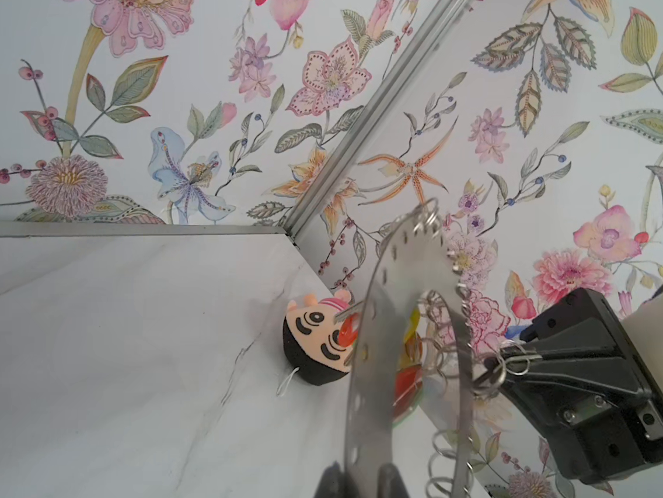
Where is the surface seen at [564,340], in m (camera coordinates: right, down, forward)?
(0.134, 0.049, 0.214)

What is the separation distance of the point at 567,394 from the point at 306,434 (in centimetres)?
37.0

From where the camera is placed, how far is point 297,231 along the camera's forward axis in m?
0.94

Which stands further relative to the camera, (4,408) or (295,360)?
(295,360)

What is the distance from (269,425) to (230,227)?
410 millimetres

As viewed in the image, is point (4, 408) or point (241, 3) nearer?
point (4, 408)

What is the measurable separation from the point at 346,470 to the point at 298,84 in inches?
26.05

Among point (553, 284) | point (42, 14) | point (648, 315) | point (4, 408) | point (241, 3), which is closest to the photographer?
point (648, 315)

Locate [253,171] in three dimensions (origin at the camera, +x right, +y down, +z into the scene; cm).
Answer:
(-14.4, -13.4, 75.9)

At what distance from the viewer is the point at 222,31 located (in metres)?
0.53

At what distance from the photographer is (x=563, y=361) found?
0.21 meters

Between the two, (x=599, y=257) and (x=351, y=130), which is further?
(x=351, y=130)

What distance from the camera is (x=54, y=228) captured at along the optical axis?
0.53m

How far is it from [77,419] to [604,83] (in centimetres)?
82.6

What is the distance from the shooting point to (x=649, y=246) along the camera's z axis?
1.943 ft

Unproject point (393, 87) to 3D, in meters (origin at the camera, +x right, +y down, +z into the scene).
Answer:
(0.128, -0.302, 0.799)

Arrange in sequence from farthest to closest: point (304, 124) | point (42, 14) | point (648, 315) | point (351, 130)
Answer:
1. point (351, 130)
2. point (304, 124)
3. point (42, 14)
4. point (648, 315)

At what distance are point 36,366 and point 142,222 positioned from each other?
0.992 ft

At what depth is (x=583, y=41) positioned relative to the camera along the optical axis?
0.64 meters

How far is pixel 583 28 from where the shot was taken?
63.6cm

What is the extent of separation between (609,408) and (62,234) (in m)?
0.60

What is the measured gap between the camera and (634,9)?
0.60 m

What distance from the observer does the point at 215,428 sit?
1.461ft
